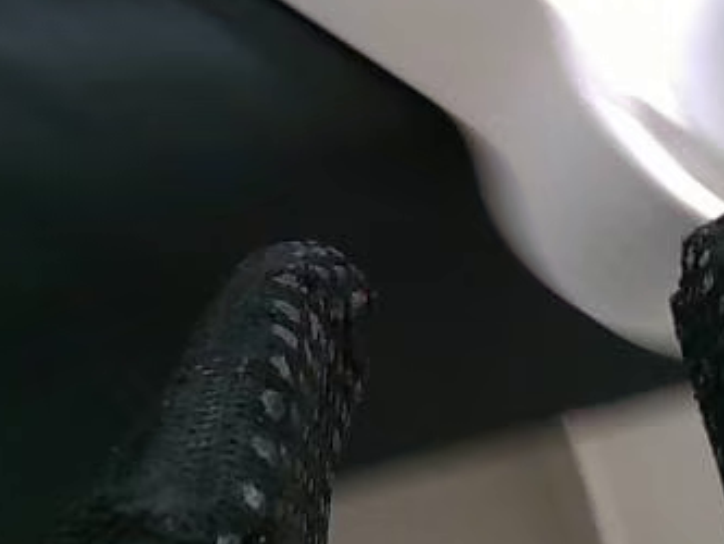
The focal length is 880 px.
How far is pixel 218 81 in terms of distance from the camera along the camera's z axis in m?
0.166

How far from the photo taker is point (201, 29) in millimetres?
167

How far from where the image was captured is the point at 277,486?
65mm

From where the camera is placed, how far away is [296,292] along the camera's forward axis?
84 millimetres

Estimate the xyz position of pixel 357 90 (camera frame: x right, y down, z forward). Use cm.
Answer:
(-0.1, -3.5, 16.9)

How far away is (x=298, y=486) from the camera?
0.228ft

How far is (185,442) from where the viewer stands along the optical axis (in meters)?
0.064

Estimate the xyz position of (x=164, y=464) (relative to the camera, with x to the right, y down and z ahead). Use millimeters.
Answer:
(-13, 13, 63)

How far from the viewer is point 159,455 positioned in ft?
0.208

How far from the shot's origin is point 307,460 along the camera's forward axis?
7.2 centimetres

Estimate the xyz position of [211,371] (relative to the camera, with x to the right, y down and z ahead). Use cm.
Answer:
(-1.1, 0.8, 7.0)

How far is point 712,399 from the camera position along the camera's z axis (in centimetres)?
8.8

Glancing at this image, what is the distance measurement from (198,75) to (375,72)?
0.033 meters
